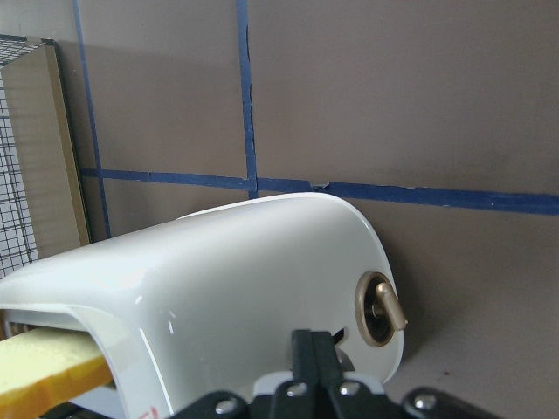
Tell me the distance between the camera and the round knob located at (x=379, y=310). 21.5 cm
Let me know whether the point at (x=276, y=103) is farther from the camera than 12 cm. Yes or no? yes
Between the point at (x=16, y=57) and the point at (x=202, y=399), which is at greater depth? the point at (x=16, y=57)
